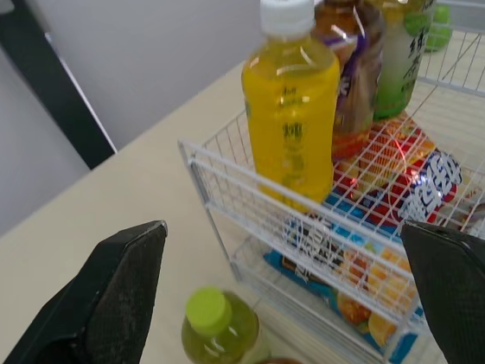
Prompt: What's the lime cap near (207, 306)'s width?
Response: Maybe 0.030 m.

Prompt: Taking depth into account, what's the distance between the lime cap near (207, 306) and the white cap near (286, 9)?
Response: Close to 0.190 m.

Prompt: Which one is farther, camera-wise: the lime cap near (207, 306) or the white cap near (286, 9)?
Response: The lime cap is deeper.

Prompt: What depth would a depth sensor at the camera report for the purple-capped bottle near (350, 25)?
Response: Estimated at 0.219 m.

